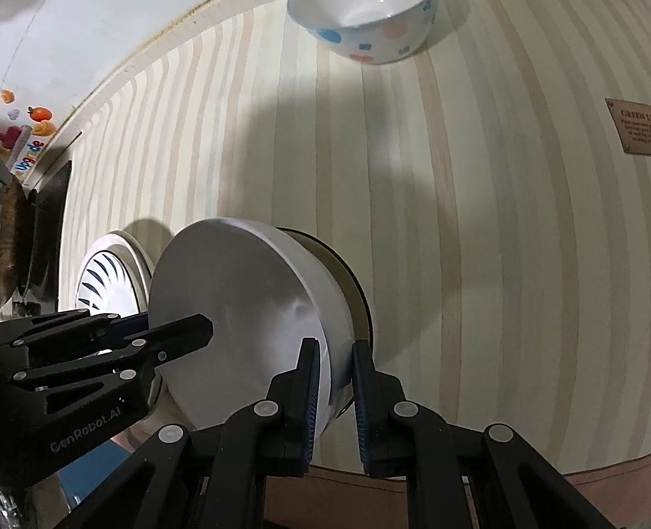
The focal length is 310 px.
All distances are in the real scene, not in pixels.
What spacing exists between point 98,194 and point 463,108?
1.600ft

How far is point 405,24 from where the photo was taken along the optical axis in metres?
0.160

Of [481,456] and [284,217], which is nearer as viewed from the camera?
[481,456]

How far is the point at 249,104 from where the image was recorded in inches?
10.39

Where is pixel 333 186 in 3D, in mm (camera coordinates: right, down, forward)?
(5, -58, 228)

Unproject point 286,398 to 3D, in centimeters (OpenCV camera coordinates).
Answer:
(-1.2, 4.0, 8.7)

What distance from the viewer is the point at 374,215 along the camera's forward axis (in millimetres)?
215

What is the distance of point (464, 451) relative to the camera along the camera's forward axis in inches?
2.51

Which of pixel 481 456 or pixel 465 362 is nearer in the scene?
pixel 481 456

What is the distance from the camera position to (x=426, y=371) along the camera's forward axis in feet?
0.641

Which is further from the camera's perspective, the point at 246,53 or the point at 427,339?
the point at 246,53

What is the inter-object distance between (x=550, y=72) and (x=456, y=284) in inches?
7.52

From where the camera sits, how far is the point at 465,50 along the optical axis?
18.9 centimetres

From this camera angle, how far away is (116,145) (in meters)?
0.368

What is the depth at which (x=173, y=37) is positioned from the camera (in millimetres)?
307

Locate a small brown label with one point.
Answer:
(644, 128)

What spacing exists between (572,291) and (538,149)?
10.1 cm

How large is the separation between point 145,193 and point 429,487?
0.381m
